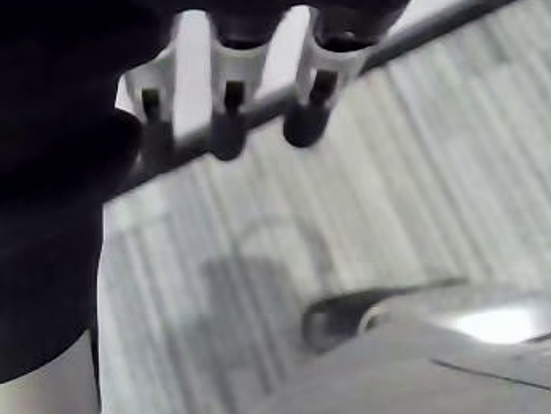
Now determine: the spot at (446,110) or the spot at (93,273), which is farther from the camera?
The spot at (446,110)
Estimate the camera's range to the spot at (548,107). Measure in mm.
618mm
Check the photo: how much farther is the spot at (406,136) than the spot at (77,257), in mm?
567mm
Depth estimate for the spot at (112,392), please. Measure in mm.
621mm
